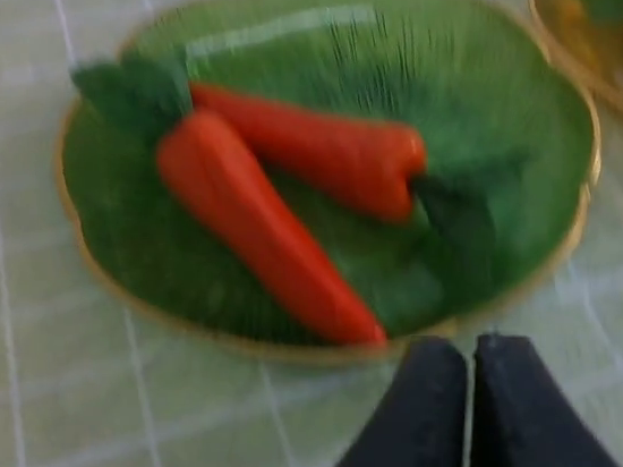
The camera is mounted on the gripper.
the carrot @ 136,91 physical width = 3.5 cm.
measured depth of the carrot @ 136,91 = 49.0 cm.
